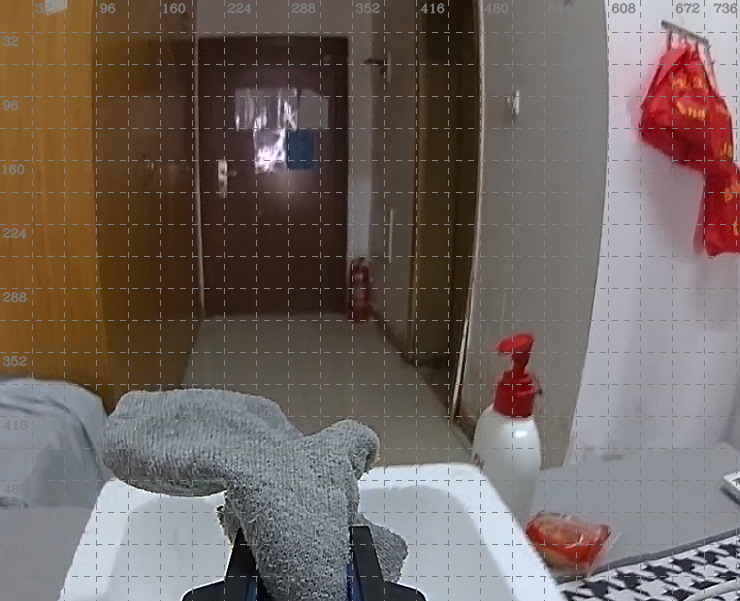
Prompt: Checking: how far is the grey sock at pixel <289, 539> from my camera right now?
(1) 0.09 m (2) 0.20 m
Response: (1)

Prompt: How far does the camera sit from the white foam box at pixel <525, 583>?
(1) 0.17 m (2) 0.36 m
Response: (1)

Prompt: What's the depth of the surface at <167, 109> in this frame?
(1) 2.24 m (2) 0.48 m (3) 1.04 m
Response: (1)

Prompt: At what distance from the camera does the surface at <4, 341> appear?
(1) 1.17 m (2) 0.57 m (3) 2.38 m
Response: (1)

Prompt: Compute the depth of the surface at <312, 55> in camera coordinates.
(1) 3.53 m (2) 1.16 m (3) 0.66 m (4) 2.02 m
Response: (1)

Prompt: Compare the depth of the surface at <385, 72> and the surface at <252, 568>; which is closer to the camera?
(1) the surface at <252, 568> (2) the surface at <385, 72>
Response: (1)

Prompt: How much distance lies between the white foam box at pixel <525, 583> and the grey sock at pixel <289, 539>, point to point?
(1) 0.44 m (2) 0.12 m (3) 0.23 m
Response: (2)

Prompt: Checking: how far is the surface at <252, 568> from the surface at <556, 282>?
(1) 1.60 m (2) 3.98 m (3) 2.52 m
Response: (1)

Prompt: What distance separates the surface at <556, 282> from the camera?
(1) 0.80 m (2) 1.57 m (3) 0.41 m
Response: (2)

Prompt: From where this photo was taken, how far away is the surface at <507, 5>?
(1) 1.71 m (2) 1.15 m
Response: (1)

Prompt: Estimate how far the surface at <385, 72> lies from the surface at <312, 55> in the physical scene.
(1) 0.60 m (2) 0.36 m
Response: (1)

